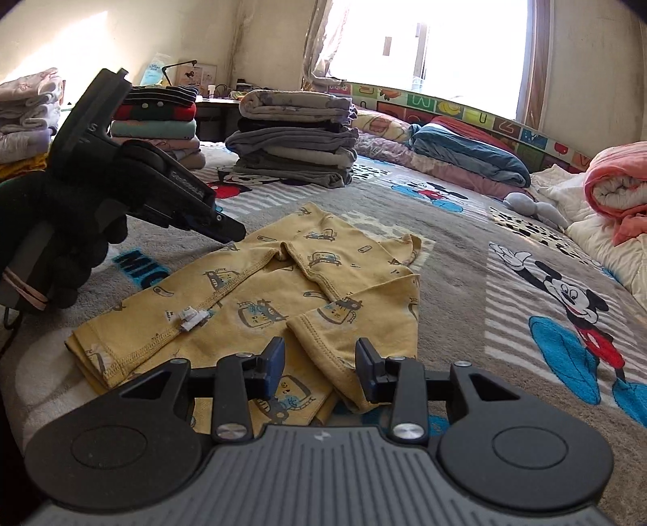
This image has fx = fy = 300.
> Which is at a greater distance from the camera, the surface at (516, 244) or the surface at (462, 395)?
surface at (516, 244)
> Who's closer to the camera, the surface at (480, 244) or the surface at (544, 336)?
surface at (544, 336)
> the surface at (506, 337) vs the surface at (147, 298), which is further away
surface at (506, 337)
